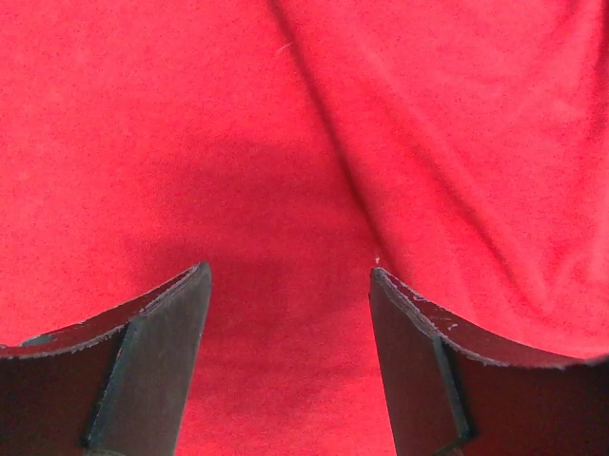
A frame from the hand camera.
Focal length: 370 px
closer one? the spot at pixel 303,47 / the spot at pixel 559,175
The spot at pixel 303,47
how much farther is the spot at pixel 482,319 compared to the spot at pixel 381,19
About 2.3 in
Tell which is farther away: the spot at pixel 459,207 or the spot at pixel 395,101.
The spot at pixel 459,207
